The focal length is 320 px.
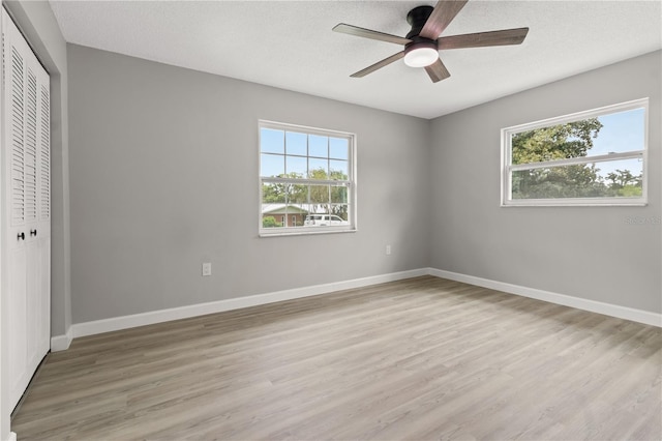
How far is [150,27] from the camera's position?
250cm

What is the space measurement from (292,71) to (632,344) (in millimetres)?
3830

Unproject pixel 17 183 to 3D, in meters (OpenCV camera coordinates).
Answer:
(-1.77, -0.21, 1.81)

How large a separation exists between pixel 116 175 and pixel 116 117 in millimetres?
522

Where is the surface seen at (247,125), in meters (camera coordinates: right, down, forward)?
(-0.92, -1.05, 3.54)

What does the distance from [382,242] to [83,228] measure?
136 inches

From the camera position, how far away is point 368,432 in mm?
1571

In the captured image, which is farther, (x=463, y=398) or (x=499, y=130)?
(x=499, y=130)

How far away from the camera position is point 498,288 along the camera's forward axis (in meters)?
4.20

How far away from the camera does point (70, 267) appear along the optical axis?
270 cm

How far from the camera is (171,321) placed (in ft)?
10.2

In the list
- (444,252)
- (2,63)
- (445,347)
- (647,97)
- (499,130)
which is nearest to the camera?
(2,63)

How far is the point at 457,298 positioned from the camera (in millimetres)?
3846

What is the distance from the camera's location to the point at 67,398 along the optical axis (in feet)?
6.08

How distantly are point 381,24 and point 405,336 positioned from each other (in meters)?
2.53

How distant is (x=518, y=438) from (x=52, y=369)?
113 inches

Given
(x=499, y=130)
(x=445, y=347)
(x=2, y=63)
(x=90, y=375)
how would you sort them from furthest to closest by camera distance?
(x=499, y=130)
(x=445, y=347)
(x=90, y=375)
(x=2, y=63)

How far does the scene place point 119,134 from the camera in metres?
2.90

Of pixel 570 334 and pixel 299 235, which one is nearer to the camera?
pixel 570 334

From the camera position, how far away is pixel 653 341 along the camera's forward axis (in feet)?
8.52

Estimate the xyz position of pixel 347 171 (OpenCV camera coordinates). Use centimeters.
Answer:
(22, -68, 441)

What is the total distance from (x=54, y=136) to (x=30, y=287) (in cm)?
118

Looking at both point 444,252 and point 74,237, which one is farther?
point 444,252
